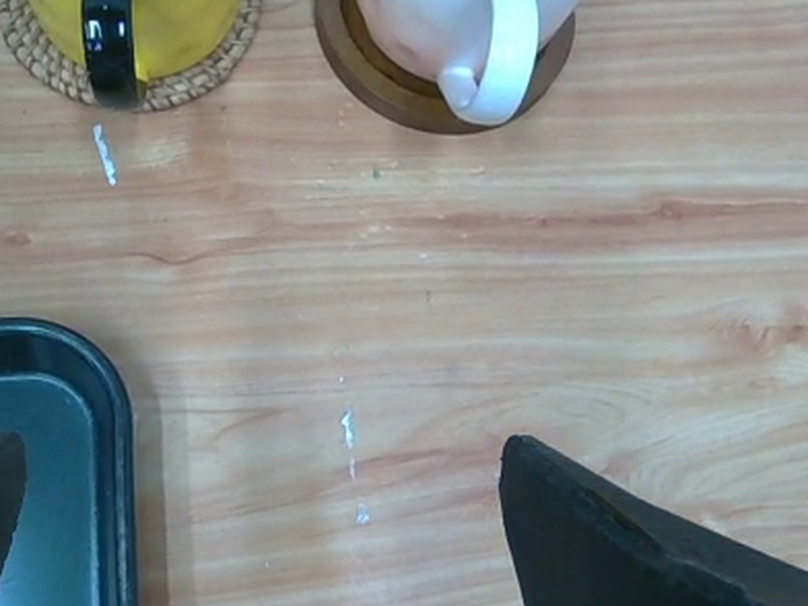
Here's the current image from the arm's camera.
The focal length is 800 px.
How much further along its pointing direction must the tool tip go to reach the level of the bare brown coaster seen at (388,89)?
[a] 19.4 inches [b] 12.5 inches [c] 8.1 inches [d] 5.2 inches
c
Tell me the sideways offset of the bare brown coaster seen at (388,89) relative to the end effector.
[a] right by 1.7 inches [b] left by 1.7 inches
a
